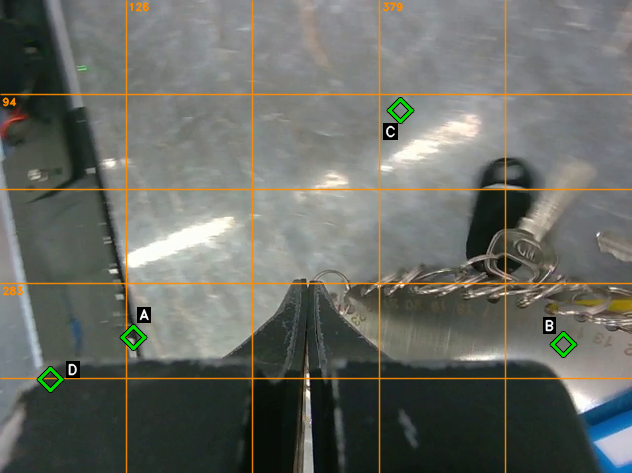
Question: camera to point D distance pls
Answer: roughly 3.4 cm

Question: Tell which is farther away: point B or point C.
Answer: point C

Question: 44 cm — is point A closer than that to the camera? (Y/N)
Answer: Y

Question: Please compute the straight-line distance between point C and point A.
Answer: roughly 23.0 cm

